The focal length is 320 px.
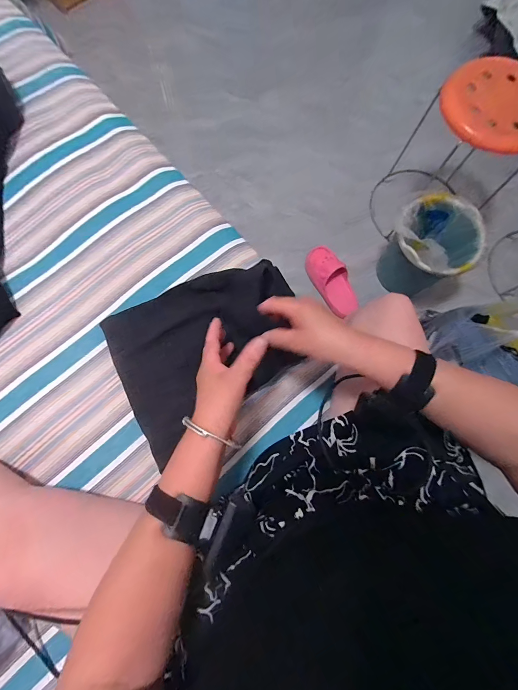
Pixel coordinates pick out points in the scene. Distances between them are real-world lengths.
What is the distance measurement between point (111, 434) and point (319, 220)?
1060mm

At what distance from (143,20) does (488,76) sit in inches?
68.27

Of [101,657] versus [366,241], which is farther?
[366,241]

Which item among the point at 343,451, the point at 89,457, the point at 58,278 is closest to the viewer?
the point at 343,451

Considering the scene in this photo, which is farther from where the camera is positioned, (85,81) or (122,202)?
(85,81)

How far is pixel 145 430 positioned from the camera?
1.550 feet

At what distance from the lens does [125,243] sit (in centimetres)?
59.2

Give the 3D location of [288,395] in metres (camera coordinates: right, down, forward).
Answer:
(0.048, 0.082, 0.516)

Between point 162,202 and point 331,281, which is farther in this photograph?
point 331,281

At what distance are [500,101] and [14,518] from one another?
1.42m

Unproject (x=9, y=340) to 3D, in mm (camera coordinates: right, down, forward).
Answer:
(-416, -7, 526)

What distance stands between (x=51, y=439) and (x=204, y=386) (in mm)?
341

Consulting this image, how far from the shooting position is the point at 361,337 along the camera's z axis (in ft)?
1.15

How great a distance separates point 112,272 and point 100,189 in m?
0.17

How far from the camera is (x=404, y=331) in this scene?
0.51 m

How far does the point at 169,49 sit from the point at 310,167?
1173 mm

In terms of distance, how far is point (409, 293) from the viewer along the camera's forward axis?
113.2 centimetres

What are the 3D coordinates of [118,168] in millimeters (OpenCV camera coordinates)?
(-272, -342, 611)

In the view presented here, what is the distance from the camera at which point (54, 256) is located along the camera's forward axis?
22.57 inches

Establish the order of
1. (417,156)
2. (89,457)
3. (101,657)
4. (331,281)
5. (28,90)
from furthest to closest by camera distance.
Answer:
1. (417,156)
2. (331,281)
3. (28,90)
4. (89,457)
5. (101,657)

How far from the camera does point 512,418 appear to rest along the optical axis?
302mm

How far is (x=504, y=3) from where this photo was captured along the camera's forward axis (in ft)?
5.02

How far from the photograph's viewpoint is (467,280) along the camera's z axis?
1195 millimetres
